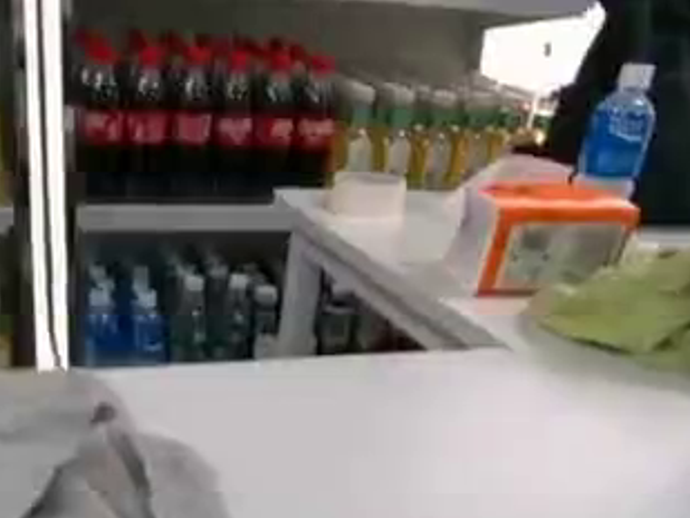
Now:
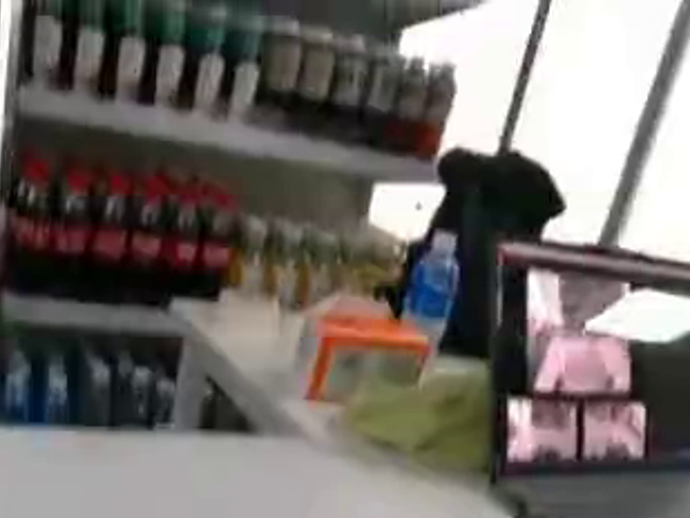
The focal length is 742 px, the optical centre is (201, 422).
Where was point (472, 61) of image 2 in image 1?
out of view
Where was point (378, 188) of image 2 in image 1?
[489, 35]
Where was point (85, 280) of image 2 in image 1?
[167, 176]
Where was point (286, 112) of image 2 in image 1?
out of view
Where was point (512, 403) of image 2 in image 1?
out of view
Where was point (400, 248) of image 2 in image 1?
[538, 100]
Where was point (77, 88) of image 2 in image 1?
out of view
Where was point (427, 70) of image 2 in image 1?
out of view
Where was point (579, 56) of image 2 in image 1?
out of view
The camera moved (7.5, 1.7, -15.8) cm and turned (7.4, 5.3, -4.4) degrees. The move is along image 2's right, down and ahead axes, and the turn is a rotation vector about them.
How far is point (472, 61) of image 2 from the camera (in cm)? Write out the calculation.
Same point in image 1: out of view, so can't triangulate
Estimated depth ≈ 198.9 cm
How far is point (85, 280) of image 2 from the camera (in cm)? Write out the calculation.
Same point in image 1: (167, 176)
Lens distortion: small
Without the rotation = (167, 176) rotated by (-7.4, -5.3, 4.4) degrees = (115, 273)
Shift in x = 115 − 85 = 30 px
Pixels from centre = 115 − 201 = -86 px
Depth = (focal length × move right − pixels from centre × move ahead) / shift = (742 × 7.5 − (-86) × (-15.8)) / 30 = (5565 − 1358.8) / 30 = 4206.2 / 30 = 140.2 cm
